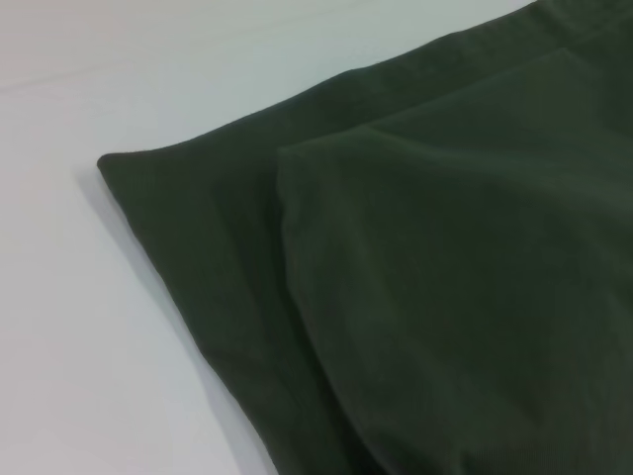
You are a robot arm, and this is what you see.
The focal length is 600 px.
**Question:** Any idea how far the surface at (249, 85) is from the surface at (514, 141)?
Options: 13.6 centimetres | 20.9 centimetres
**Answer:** 13.6 centimetres

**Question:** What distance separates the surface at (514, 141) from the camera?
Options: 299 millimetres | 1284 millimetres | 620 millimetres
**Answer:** 299 millimetres

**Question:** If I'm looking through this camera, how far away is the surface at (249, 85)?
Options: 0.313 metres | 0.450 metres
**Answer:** 0.313 metres

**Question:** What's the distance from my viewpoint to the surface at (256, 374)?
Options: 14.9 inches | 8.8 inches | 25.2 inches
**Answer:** 8.8 inches

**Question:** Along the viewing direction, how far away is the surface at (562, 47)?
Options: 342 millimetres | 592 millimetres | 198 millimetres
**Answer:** 342 millimetres

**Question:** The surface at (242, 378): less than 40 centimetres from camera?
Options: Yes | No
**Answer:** Yes

